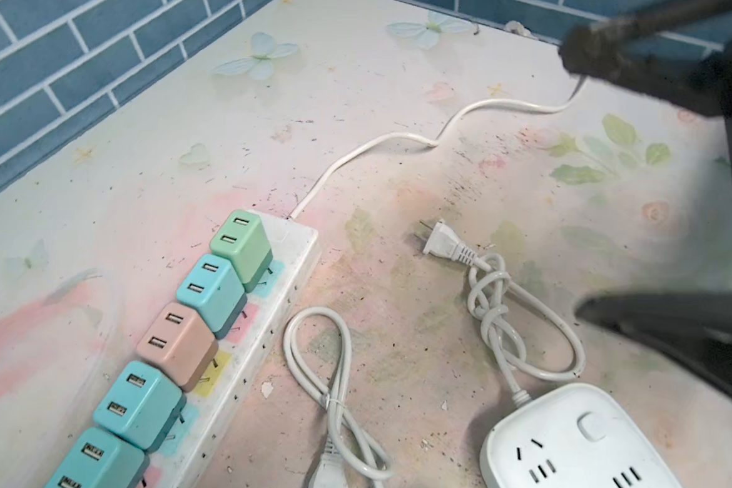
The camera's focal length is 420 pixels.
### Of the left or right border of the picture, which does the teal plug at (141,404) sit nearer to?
left

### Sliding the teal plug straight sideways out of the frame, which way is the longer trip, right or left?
right

